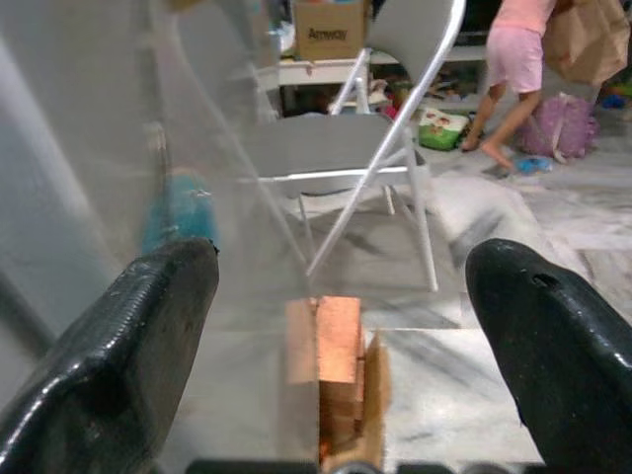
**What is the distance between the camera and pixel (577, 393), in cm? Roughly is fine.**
around 6 centimeters

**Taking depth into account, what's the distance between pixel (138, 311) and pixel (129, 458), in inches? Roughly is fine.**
around 1 inch

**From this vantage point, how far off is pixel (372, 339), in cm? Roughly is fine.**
around 98 centimeters

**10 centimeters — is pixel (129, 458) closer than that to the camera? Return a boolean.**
true

